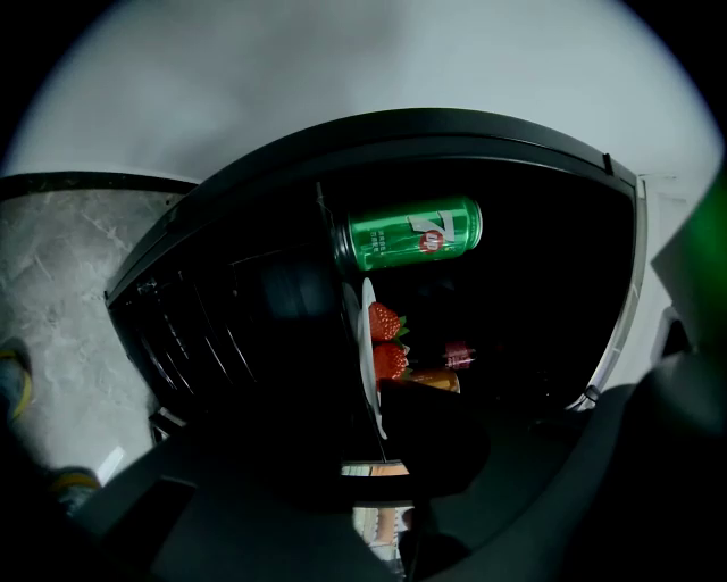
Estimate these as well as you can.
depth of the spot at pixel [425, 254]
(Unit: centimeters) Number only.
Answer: 12.9
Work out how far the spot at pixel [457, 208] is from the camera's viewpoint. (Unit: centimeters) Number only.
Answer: 11.6
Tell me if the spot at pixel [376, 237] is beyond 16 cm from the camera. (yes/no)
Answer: No
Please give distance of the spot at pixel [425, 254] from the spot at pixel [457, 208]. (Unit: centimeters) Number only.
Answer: 4.4
